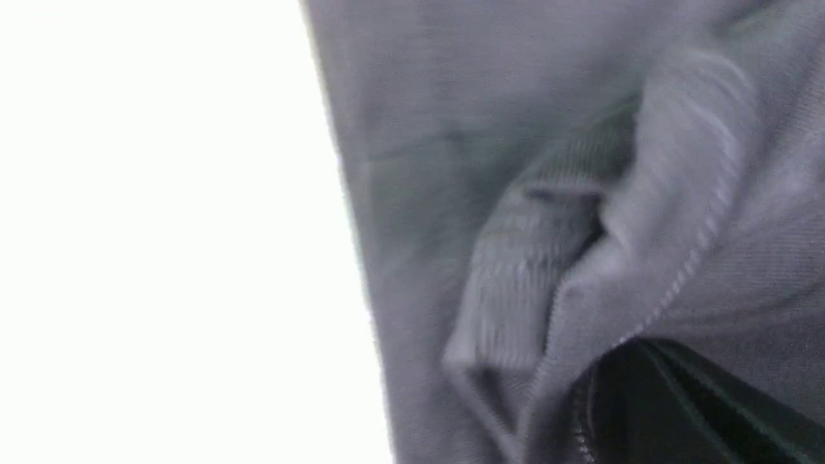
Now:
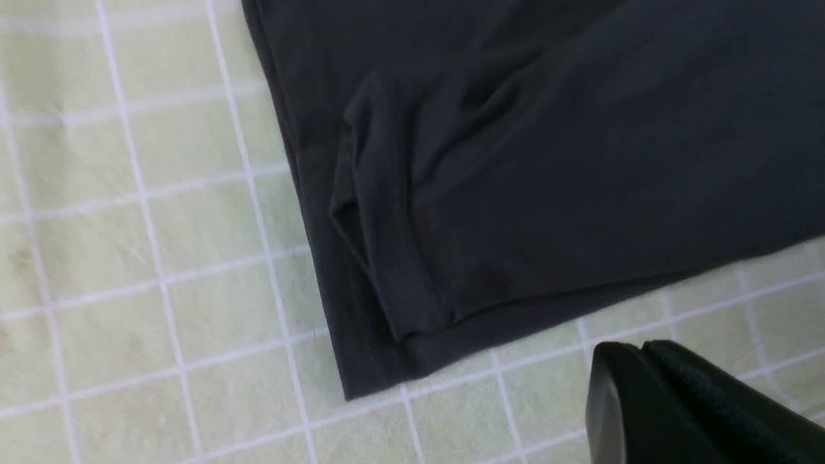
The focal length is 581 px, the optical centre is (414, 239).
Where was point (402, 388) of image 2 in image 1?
out of view
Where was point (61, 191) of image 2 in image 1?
out of view
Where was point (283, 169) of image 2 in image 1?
[330, 172]
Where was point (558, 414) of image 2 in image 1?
out of view
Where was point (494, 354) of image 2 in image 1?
out of view
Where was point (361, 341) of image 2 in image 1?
out of view
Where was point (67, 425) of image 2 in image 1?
out of view
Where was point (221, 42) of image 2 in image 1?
out of view
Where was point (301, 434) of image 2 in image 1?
out of view
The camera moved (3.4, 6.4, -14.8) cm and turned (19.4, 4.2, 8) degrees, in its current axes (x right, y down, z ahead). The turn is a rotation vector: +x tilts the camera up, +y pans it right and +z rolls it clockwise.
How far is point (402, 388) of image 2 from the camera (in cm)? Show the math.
In image 1: out of view, so can't triangulate
Depth: about 27.5 cm
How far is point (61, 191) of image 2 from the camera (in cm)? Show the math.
In image 1: out of view, so can't triangulate
Depth: about 25.5 cm
